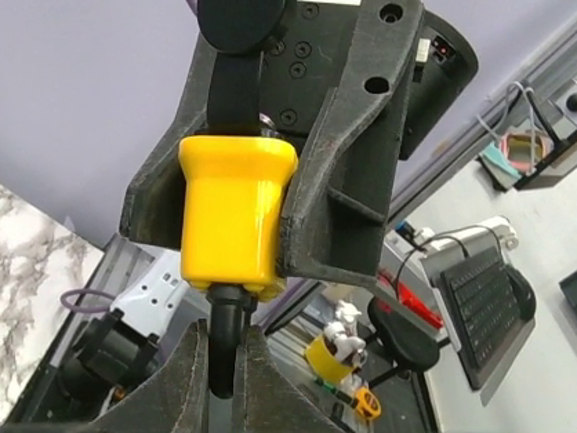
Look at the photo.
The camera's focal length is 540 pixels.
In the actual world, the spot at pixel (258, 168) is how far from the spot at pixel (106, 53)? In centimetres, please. 68.2 centimetres
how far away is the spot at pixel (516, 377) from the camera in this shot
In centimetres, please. 256.4 centimetres
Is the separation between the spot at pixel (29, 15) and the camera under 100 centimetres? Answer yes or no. Yes
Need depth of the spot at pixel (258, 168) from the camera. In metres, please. 0.132 metres
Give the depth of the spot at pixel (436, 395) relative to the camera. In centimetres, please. 291.2 centimetres
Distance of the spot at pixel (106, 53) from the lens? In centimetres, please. 73.6 centimetres
